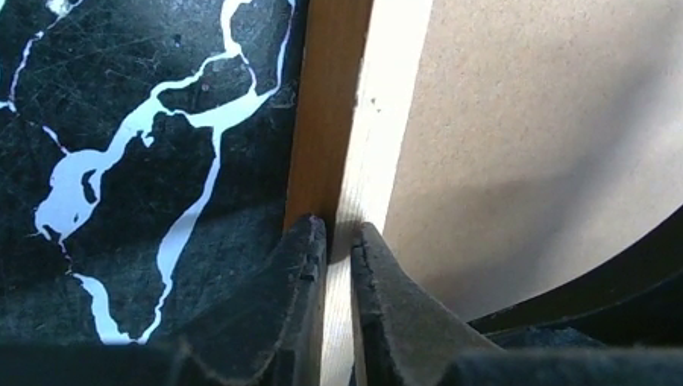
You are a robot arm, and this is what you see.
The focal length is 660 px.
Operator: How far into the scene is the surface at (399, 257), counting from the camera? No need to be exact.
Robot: Roughly 19 cm from the viewpoint.
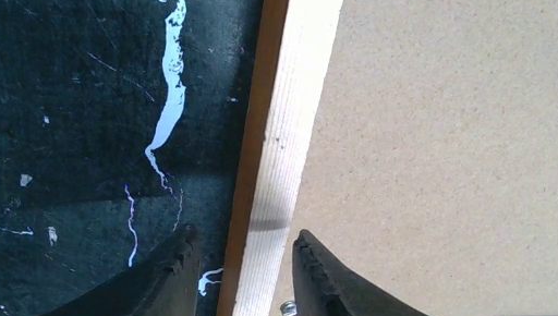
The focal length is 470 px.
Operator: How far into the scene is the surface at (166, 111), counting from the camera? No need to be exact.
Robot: Roughly 14 cm from the viewpoint.
